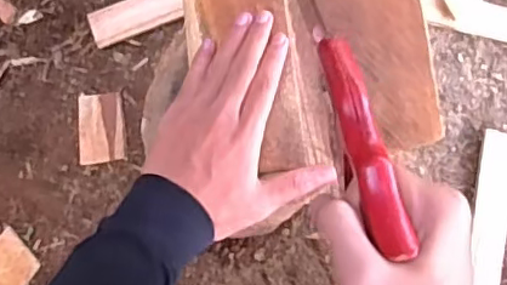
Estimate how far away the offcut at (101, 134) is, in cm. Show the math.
Endpoints: (99, 94), (102, 164)
Real size ≈ 7.1 cm
Size in pixels = √((102 - 99)² + (164 - 94)²) = 70 px
Focal length ≈ 680 px
Distance = focal length × real size / size in pixels = 680 × 7.1 / 70 = 69.0 cm
